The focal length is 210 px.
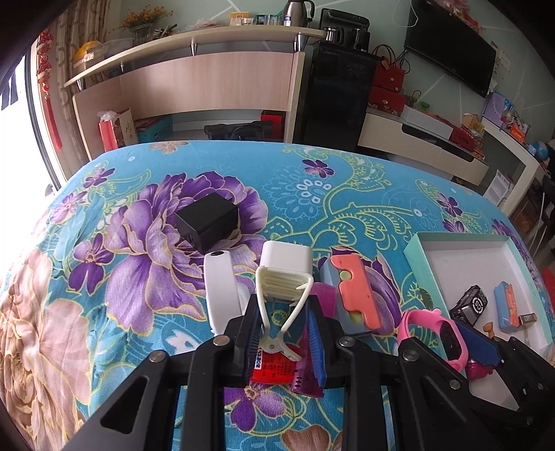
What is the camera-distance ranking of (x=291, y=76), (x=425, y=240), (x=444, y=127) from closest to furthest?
1. (x=425, y=240)
2. (x=291, y=76)
3. (x=444, y=127)

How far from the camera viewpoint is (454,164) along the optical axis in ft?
3.694

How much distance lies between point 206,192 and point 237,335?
0.198 m

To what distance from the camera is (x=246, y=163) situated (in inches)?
10.96

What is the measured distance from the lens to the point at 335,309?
0.142m

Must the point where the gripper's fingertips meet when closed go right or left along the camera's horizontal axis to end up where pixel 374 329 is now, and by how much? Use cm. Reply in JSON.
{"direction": "right", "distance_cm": 6.9}

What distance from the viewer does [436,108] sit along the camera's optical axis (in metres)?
1.105

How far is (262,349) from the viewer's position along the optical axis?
0.114 m

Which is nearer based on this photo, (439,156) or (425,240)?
(425,240)

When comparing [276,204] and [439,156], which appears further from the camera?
[439,156]

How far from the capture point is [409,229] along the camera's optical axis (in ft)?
0.763

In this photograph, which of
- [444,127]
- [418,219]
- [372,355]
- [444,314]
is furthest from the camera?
[444,127]

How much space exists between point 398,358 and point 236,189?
23.1 centimetres

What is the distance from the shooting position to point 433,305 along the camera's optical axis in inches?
5.94

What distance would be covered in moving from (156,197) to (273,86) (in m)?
1.177

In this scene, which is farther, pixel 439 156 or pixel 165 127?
pixel 165 127

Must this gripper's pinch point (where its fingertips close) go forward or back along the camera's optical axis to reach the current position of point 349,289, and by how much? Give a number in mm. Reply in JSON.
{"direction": "forward", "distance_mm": 26}

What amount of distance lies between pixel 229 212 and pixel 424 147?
1.467 metres

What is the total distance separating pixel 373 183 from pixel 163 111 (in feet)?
4.786

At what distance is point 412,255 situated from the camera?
190 mm

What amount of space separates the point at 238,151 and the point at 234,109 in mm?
1104

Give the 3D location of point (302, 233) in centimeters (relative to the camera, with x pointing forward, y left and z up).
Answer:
(20.9, -2.0, 1.0)

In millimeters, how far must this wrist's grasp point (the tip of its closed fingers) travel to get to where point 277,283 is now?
12

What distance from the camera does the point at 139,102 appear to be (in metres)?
0.969

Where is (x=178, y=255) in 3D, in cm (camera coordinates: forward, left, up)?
(17.9, 9.4, -1.0)

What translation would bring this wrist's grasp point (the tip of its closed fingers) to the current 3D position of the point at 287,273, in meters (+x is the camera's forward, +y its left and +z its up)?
(0.003, -0.004, 0.017)

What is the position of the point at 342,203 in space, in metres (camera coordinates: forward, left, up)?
(0.242, -0.072, 0.048)
